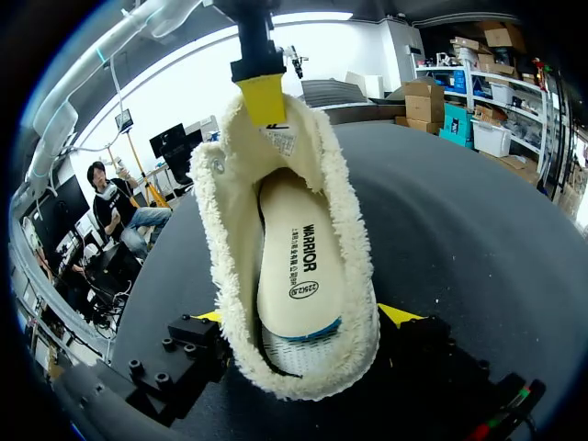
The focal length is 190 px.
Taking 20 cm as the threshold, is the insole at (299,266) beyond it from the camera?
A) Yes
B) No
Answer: B
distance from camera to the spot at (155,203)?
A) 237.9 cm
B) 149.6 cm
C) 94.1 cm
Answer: A
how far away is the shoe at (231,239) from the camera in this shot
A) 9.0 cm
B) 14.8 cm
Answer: A
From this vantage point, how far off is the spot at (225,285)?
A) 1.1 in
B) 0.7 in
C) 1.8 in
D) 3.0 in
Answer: D
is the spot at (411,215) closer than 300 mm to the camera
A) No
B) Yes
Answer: B
